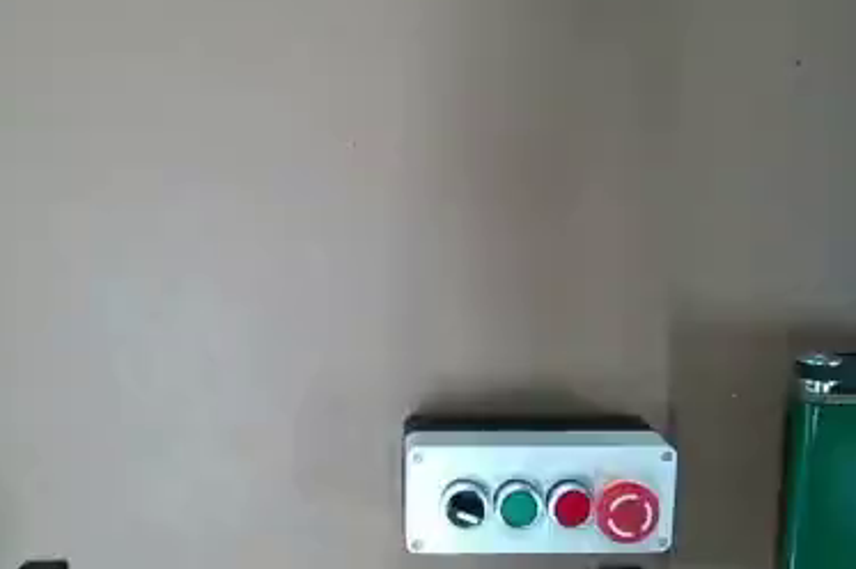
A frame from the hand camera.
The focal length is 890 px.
check: width of the white control box < 0.1 metres?
Answer:
yes
